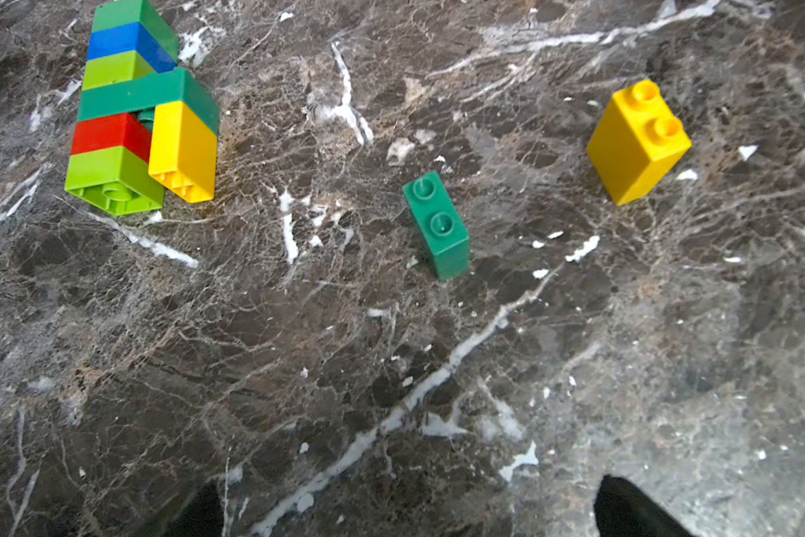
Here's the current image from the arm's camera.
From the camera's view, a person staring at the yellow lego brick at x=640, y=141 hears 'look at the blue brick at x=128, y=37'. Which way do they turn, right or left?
Left.

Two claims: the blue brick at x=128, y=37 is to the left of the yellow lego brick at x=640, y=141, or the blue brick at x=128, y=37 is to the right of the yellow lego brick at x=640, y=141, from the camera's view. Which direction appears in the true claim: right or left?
Left.

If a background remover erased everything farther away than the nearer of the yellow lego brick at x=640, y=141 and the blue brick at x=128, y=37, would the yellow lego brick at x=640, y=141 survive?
Yes.

